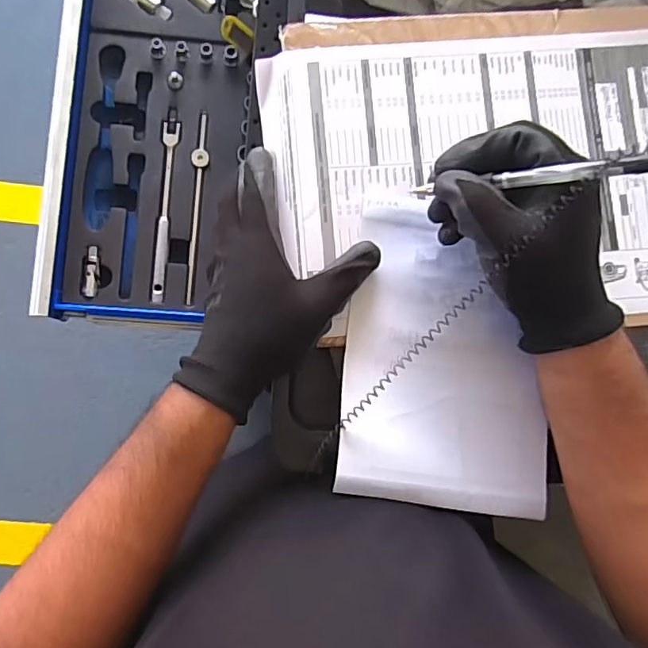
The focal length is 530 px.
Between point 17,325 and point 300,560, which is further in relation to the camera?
point 17,325

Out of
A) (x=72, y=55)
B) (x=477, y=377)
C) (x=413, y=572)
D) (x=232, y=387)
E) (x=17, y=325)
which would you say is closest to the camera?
(x=413, y=572)

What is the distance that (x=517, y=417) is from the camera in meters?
0.39

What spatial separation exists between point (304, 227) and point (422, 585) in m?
0.23

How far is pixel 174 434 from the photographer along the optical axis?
12.74 inches

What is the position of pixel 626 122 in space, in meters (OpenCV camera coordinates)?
(0.220, -0.150, 0.425)

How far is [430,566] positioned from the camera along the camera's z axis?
0.30 meters

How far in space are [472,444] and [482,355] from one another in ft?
0.20

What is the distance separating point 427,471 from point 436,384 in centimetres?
5.8

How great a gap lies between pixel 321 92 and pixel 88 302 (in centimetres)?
29.6

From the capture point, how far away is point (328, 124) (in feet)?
1.27

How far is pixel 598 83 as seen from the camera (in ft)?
1.39

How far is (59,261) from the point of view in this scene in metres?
0.49

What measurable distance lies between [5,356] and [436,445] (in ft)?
4.75

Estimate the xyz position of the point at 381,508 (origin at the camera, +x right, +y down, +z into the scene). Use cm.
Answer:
(3.5, 11.6, 35.0)

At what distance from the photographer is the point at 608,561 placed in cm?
35.9

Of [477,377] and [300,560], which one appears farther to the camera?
[477,377]

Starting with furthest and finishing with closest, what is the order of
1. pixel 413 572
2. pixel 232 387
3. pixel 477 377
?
1. pixel 477 377
2. pixel 232 387
3. pixel 413 572

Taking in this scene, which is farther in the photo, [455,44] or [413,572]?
[455,44]

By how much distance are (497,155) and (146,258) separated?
1.110ft

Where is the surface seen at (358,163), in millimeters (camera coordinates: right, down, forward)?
(23, -116, 390)

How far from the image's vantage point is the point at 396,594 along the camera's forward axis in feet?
0.89

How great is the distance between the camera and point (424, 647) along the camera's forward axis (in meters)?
0.24
